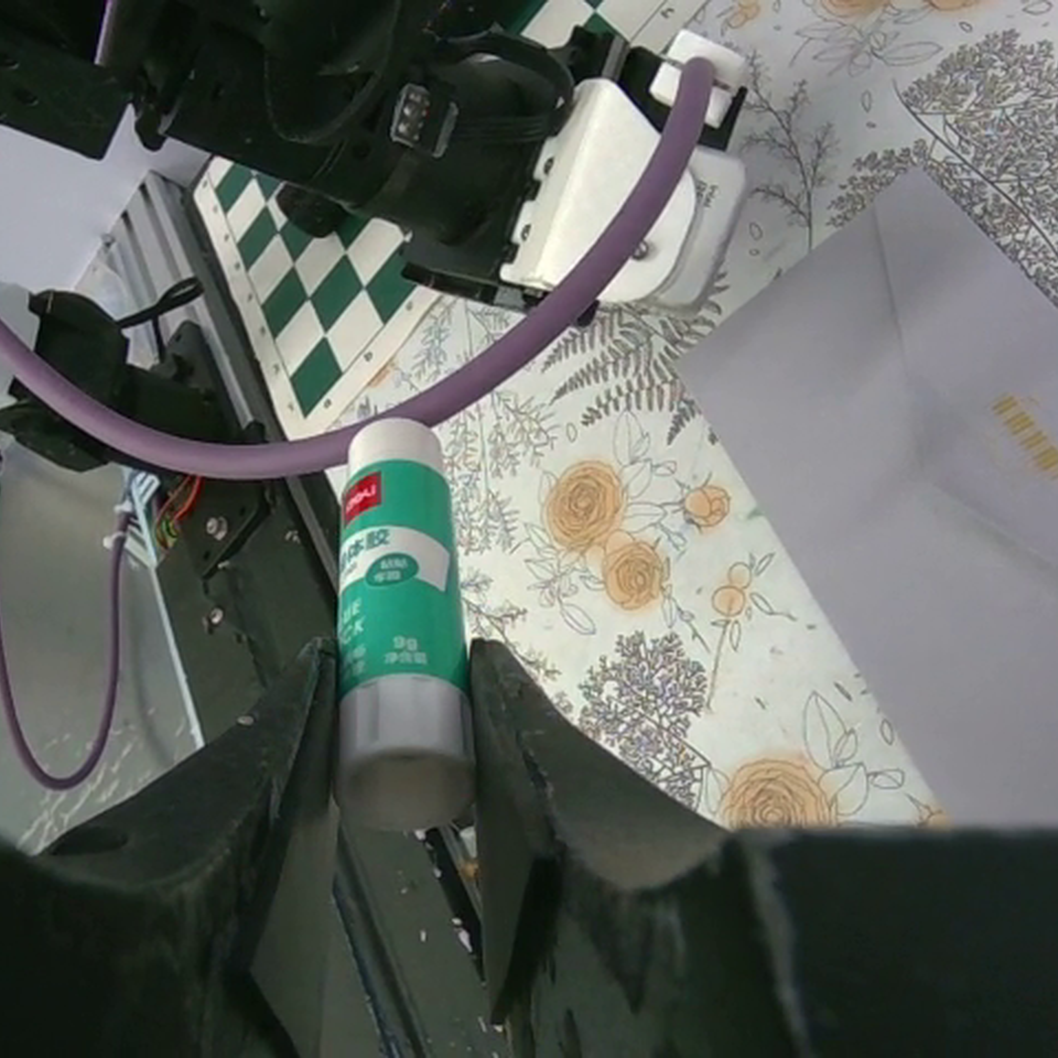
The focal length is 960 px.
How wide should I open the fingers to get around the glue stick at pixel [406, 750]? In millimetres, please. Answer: 18 millimetres
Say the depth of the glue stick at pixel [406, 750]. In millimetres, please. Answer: 119 millimetres
